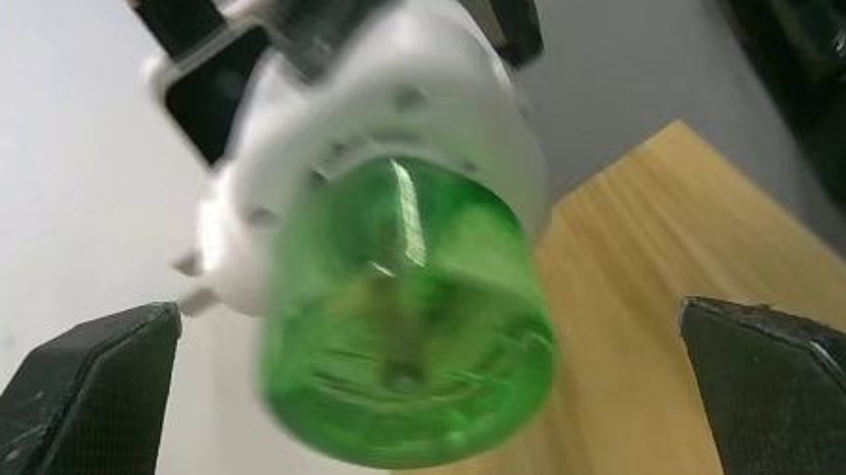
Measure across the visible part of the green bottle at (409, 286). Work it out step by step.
Physical size ≈ 5.1 cm
Edge pixels: (409, 159), (409, 466)
Apparent size = 466 - 159 = 307 px
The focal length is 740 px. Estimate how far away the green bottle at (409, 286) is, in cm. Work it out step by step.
Depth = focal length × physical size / apparent size = 740 × 5.1 / 307 = 12.3 cm
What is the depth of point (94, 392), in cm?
7.3
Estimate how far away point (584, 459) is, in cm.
41.2
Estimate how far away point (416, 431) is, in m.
0.118
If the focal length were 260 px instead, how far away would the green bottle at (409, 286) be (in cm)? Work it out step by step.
Depth = focal length × physical size / apparent size = 260 × 5.1 / 307 = 4.3 cm
